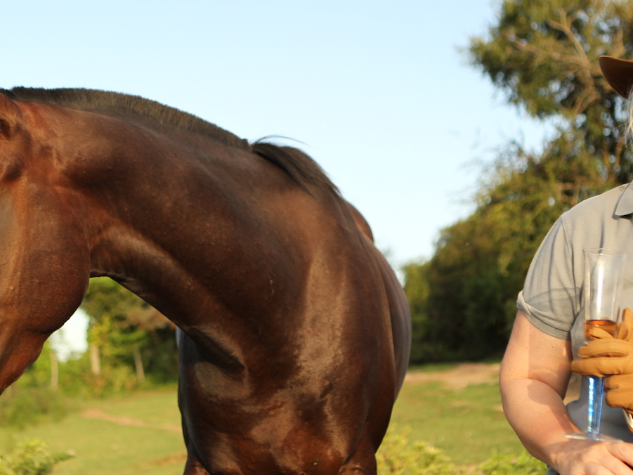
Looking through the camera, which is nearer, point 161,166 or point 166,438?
point 161,166

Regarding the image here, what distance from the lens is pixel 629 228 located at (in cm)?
212

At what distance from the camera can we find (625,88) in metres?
2.28

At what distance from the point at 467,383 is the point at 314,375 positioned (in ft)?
52.5

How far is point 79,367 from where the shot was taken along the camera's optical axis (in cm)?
2710

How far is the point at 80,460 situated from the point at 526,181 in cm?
1172

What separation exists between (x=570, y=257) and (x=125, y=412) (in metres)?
18.6

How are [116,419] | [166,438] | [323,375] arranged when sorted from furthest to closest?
[116,419] > [166,438] > [323,375]

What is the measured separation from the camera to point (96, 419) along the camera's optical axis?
722 inches

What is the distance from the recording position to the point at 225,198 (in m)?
2.54

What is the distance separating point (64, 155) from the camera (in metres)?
2.23

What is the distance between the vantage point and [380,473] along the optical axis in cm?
548

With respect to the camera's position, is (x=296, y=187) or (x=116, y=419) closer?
(x=296, y=187)

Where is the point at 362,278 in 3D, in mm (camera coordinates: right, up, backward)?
(173, -156, -3028)

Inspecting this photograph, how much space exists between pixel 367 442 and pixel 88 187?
1441 millimetres

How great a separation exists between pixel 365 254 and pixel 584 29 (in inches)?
694

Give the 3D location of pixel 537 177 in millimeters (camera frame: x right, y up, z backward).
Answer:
(5150, 1406, -18588)

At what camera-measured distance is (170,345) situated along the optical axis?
27450 mm

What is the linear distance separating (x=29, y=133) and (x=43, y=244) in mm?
314

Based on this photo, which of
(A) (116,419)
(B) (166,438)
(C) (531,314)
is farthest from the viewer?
(A) (116,419)

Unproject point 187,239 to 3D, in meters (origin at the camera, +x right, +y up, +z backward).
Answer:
(-0.40, -0.01, -2.42)

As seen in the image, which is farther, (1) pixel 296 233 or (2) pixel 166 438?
(2) pixel 166 438

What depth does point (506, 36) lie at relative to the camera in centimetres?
1982
